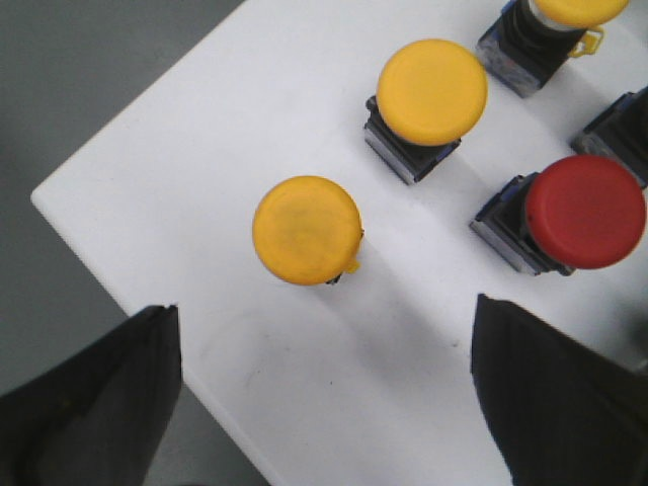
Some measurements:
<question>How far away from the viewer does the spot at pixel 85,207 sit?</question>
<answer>about 25.2 cm</answer>
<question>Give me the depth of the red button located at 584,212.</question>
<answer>about 16.5 cm</answer>
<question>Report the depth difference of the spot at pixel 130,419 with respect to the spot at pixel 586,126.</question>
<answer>about -15.7 cm</answer>
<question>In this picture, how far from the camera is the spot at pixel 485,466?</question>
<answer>about 22.7 cm</answer>
